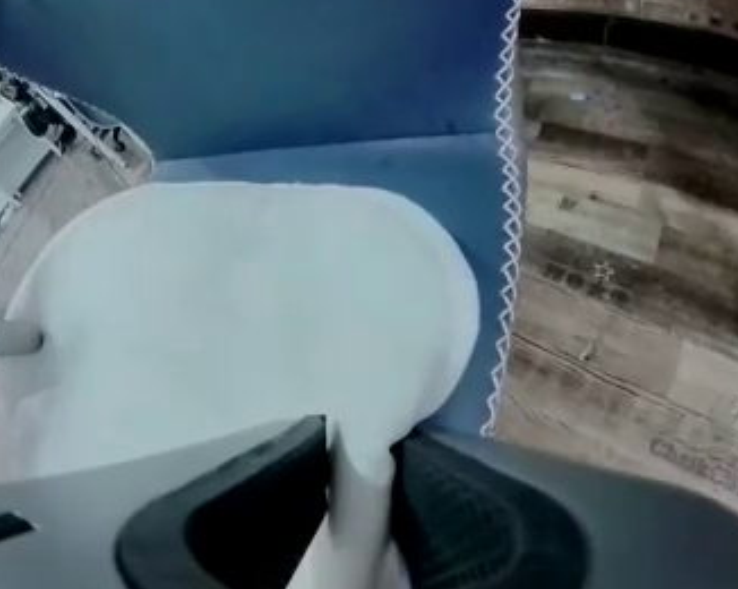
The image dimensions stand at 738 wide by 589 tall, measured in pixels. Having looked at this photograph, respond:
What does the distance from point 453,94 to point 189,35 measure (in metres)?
0.17

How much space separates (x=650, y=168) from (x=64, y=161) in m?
4.25

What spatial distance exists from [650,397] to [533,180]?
46.4cm

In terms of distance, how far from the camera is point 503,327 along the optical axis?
5.93 inches

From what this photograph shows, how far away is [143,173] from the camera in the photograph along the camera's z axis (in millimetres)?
1420

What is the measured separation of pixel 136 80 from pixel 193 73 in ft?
0.23

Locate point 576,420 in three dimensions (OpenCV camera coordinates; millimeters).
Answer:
(313, 196, 474)

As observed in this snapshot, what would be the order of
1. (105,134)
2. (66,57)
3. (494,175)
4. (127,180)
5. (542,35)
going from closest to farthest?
(494,175), (66,57), (542,35), (127,180), (105,134)

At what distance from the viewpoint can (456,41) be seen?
0.14m

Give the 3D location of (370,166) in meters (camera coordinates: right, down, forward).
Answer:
(0.001, -0.080, 0.204)

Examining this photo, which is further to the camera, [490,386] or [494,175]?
[494,175]

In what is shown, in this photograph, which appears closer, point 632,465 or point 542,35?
point 632,465

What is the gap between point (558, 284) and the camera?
0.56m

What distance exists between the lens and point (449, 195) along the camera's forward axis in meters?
0.18

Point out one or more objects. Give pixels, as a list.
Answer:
- cushion (241, 297)

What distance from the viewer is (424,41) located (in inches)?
5.50

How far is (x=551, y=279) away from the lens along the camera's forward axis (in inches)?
22.45

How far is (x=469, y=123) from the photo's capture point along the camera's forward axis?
17.6 cm
